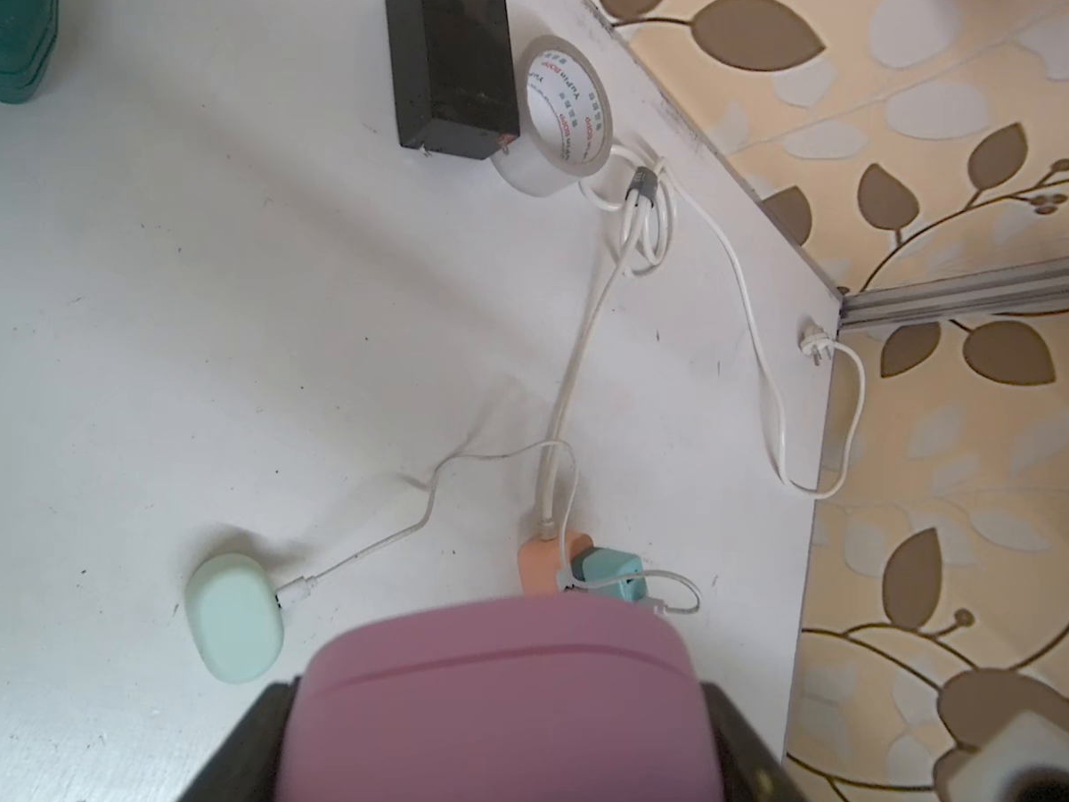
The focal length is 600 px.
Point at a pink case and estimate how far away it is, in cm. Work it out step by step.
Location: (499, 770)
Edges: (281, 753), (714, 753)
Span in pixels = 714 - 281 = 433 px
Real span ≈ 5.4 cm
Distance = focal length × real span / span in pixels = 600 × 5.4 / 433 = 7.5 cm
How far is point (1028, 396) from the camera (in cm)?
66.0
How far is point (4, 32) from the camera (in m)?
0.241
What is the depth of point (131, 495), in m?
0.294
